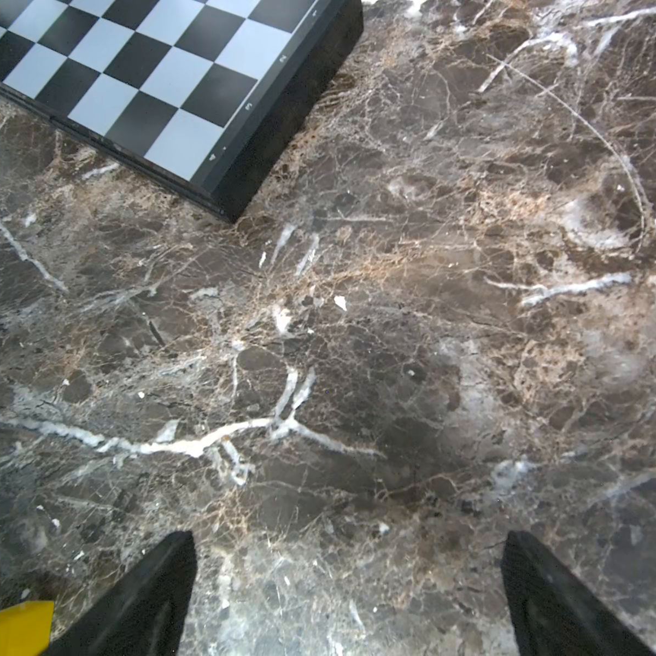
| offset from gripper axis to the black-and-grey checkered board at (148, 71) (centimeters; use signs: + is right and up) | -11.4, 12.0 |
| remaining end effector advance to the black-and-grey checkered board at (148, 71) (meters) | 0.186 |
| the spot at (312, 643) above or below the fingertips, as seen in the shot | below |
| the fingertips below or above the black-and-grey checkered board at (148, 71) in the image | below |
